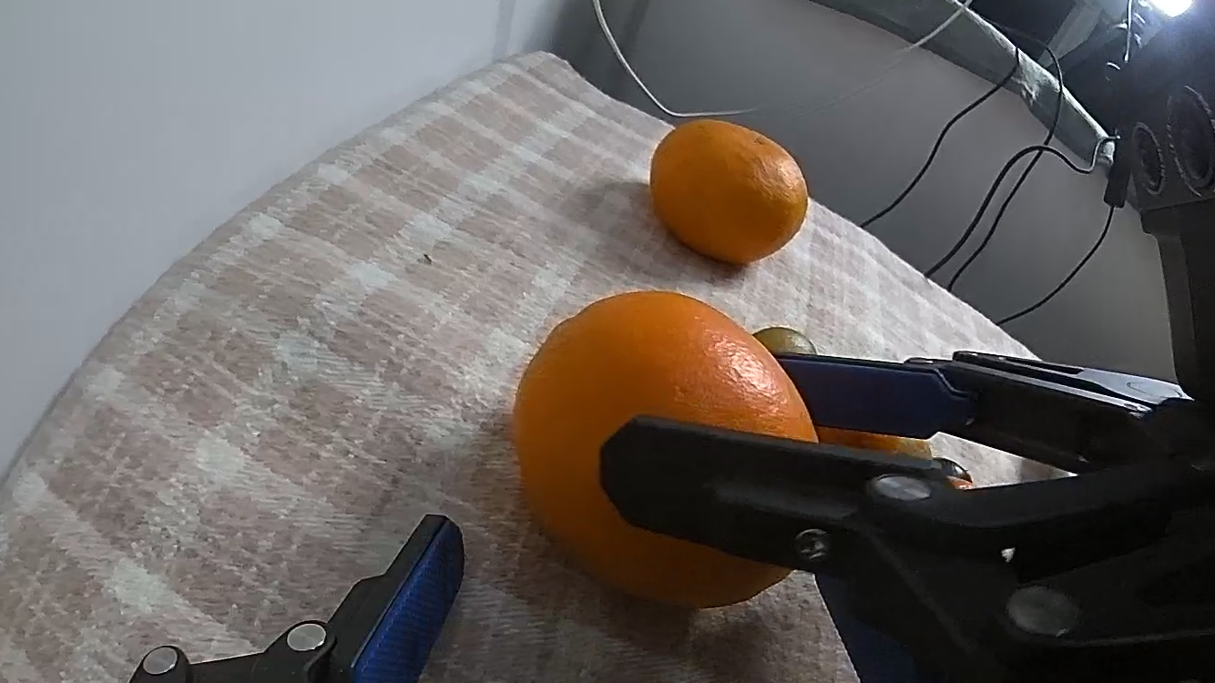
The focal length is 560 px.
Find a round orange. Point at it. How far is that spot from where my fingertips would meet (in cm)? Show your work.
Where the fingertips would meet: pixel (640, 519), depth ≈ 13.1 cm
Round orange: pixel (730, 193), depth ≈ 22.2 cm
Forward = object depth − fingertip depth = 22.2 − 13.1 = 9.1 cm
Right of the fingertips ≈ 3.7 cm
Down from the fingertips ≈ -10.9 cm
Distance = √(forward² + right² + down²) = √(9.1² + 3.7² + (-10.9)²) = 14.7 cm
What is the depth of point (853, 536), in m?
0.064
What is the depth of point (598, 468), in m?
0.102
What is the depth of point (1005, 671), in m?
0.037
